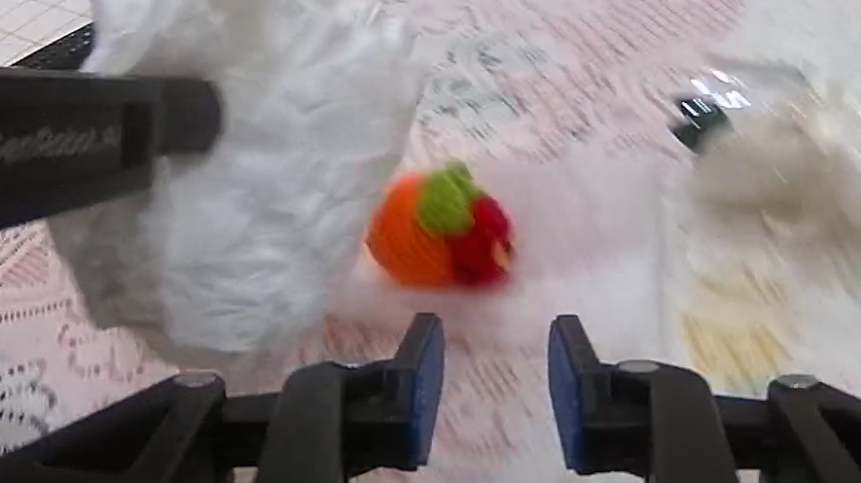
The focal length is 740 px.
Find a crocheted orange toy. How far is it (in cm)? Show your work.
Position in the image: (437, 229)
Endpoints: (439, 170), (439, 286)
Size in the image = 286 - 170 = 116 px
True size ≈ 4.1 cm
Distance from the camera = focal length × true size / size in the image = 740 × 4.1 / 116 = 26.2 cm
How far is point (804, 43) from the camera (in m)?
0.418
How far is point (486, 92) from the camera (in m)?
0.377
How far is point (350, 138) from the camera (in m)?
0.207
